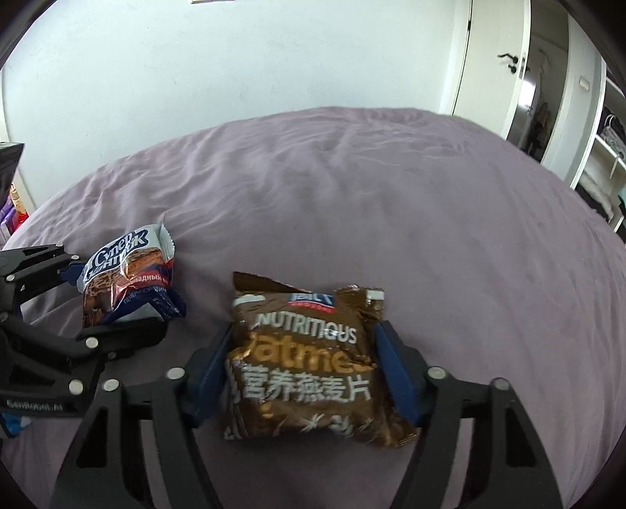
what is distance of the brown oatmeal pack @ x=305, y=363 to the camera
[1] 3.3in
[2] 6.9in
[1] 3.3in
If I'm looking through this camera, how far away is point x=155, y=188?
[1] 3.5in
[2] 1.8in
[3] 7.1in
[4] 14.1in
[3] 7.1in
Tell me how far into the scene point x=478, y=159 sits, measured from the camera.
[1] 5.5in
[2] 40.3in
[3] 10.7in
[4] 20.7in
[3] 10.7in
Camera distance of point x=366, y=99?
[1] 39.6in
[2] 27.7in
[1] 39.6in
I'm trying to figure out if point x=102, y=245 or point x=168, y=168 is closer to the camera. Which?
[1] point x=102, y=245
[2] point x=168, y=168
[1] point x=102, y=245
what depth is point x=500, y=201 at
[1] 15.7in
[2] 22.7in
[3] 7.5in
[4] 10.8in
[3] 7.5in
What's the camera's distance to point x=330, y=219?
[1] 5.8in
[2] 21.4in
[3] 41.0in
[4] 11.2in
[1] 5.8in
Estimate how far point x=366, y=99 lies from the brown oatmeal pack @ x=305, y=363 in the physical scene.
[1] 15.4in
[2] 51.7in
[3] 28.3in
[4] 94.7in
[2] 51.7in
